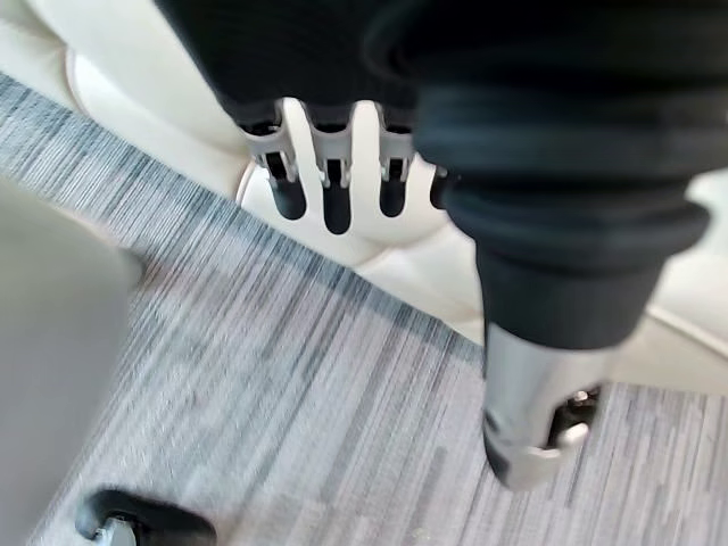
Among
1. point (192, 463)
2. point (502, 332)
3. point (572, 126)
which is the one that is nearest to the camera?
point (572, 126)

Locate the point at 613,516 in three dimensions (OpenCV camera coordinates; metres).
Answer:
(0.673, 0.656, 0.970)

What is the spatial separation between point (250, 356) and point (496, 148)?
59.9 cm

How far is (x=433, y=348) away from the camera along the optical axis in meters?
0.74

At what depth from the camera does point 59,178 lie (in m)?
0.51

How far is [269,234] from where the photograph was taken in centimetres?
61.9

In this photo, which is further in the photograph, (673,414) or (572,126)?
(673,414)

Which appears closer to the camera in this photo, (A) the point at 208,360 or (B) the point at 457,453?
(A) the point at 208,360

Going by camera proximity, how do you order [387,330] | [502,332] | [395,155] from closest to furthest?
[502,332] < [395,155] < [387,330]

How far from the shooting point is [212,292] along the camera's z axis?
0.57 metres

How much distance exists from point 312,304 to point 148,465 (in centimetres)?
34.6

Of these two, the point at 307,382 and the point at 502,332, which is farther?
the point at 307,382

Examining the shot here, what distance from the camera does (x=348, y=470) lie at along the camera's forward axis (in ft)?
2.12

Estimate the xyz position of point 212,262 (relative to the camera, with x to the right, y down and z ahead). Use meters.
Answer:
(-0.268, -0.034, 0.579)

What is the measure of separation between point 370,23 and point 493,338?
0.06 metres

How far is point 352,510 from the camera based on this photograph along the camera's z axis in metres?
0.64

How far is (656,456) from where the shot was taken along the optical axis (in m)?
1.09

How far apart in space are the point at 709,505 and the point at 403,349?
4.661ft

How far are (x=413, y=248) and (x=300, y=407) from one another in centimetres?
38.4

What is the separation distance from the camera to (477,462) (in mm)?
774

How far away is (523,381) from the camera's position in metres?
0.07

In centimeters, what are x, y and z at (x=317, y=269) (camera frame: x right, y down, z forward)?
(-10.4, -2.6, 65.1)

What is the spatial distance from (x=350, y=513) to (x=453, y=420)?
27.4 cm
